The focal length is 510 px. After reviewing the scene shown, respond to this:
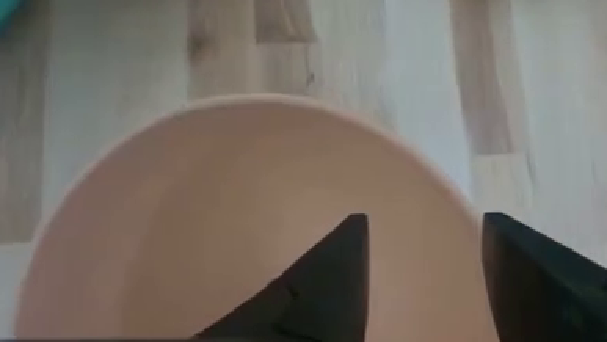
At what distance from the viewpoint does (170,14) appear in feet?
1.130

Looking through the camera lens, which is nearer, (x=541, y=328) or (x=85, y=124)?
(x=541, y=328)

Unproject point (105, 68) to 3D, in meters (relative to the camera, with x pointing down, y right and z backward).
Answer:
(-0.066, -0.124, -0.342)

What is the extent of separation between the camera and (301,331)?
62mm

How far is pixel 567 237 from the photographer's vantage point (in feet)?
0.992

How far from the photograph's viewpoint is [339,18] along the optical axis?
1.104 ft

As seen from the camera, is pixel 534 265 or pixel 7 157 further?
pixel 7 157

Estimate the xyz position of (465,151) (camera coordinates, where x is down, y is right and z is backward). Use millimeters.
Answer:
(-12, 104, -316)

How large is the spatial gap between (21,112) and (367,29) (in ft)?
0.736

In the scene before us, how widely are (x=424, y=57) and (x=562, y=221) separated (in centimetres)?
13.9

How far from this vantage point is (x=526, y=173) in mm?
311

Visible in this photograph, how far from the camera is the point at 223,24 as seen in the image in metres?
0.341

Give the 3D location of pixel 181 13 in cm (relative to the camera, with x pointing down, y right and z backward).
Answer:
(-10.4, -7.9, -34.4)

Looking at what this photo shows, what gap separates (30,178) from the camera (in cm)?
33.4

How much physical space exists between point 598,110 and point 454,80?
9.9 cm

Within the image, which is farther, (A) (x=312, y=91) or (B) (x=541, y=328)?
(A) (x=312, y=91)

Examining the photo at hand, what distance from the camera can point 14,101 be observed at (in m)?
0.342

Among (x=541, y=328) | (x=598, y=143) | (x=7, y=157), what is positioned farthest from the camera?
(x=7, y=157)

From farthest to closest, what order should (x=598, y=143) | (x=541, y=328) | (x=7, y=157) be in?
1. (x=7, y=157)
2. (x=598, y=143)
3. (x=541, y=328)

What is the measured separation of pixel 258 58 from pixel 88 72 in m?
0.107

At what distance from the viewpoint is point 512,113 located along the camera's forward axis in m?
0.317

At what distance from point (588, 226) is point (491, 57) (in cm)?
12.7

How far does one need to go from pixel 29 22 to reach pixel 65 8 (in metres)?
0.024
